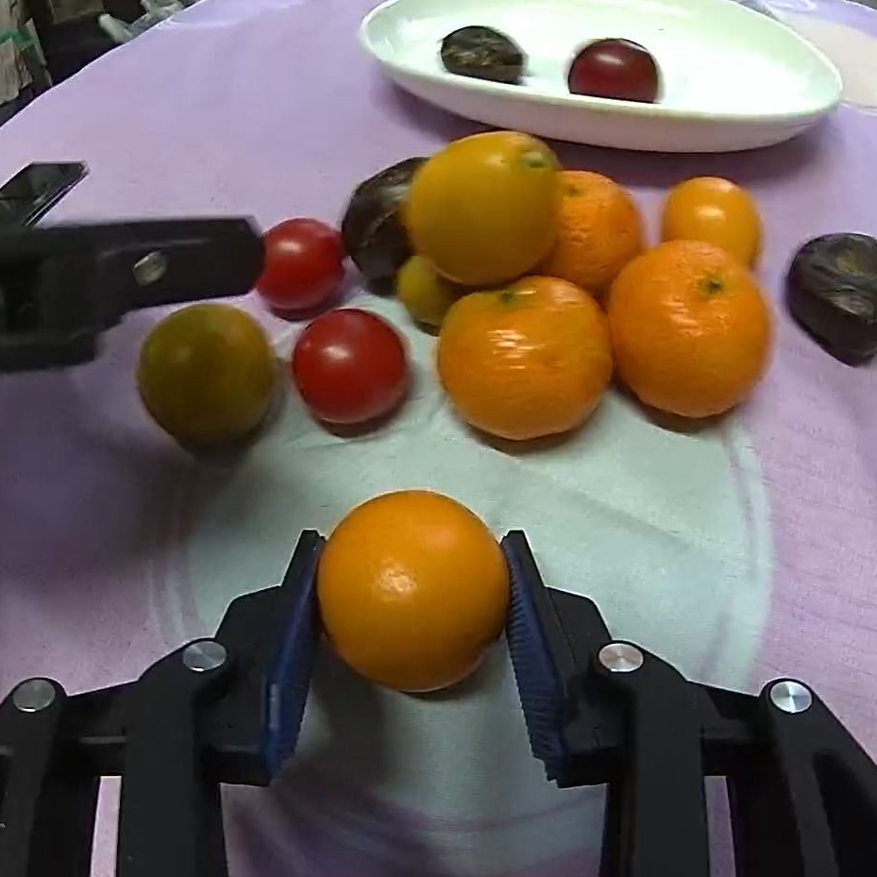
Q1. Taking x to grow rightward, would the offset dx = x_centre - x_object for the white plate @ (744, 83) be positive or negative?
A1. negative

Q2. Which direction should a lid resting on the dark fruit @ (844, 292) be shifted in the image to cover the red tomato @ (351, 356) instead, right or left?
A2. left

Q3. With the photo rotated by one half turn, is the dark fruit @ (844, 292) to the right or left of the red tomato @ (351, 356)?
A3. left

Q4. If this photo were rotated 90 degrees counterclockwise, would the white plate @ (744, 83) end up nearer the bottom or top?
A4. top

